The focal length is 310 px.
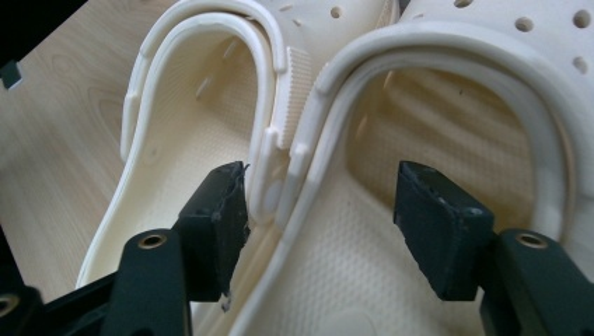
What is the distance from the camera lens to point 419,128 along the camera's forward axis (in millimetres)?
174

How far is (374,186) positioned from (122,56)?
0.283m

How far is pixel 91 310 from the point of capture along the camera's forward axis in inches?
2.44

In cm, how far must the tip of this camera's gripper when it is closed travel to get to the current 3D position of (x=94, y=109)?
26.3

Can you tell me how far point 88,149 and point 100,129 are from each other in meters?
0.020

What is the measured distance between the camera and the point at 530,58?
0.082 metres

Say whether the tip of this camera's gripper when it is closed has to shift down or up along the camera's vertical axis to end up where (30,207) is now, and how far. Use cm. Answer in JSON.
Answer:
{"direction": "down", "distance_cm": 2.7}

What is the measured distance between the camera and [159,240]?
6.8 cm

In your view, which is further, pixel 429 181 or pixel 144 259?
pixel 429 181

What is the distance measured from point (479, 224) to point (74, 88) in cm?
36.4

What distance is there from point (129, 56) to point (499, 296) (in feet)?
1.123

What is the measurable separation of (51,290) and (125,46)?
0.758 ft

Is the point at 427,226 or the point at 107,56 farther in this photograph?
the point at 107,56

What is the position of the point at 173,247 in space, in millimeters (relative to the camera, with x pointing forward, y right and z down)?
(65, -26, 17)

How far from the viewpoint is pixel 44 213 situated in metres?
0.241

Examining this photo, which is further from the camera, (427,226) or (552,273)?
(427,226)

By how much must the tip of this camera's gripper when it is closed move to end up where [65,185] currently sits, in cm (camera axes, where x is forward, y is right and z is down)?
(13.5, -19.8, 0.8)

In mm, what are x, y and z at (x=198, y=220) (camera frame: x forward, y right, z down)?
(68, -22, 12)

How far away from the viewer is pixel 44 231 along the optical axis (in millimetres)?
233

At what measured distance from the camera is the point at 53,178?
0.255 meters

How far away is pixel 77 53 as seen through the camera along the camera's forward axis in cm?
32.9

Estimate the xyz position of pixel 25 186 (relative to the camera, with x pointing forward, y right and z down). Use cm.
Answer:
(26.1, -23.3, 1.7)

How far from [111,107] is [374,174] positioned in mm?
242

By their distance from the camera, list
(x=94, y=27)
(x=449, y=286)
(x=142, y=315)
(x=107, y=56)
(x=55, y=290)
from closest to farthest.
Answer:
(x=142, y=315), (x=449, y=286), (x=55, y=290), (x=107, y=56), (x=94, y=27)

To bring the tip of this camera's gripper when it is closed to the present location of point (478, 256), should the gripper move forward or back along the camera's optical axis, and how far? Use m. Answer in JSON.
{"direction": "back", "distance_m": 0.046}

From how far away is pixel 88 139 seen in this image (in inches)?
10.37

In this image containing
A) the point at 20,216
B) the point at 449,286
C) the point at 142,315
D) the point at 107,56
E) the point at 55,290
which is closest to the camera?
the point at 142,315
